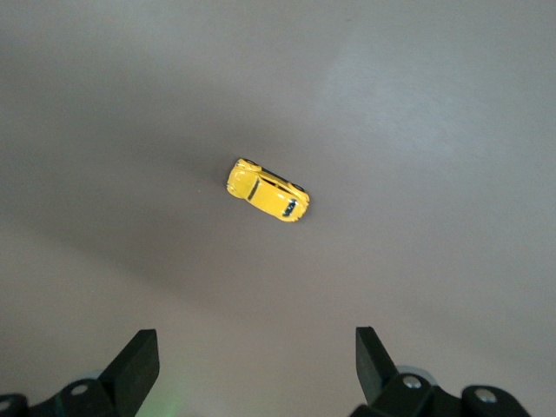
the yellow beetle car width (real) - 0.046 meters
the yellow beetle car span - 0.103 meters
depth of the yellow beetle car - 0.399 meters
